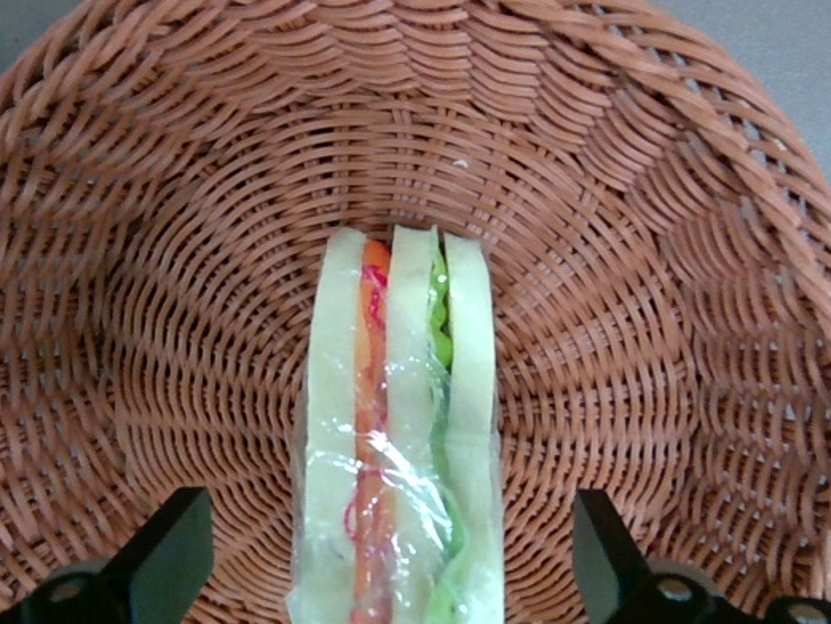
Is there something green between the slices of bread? Yes, there is a green filling between two of the slices.
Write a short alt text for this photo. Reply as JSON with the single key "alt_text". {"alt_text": "A wrapped sandwich with orange and green fillings lies in a brown wicker basket, between two dark gripper fingers."}
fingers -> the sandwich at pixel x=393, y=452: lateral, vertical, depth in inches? left 0.0 in, up 0.6 in and back 0.2 in
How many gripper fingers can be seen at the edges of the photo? Two gripper fingers can be seen.
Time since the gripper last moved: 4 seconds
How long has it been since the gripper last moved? It has been 4 seconds since the gripper last moved.
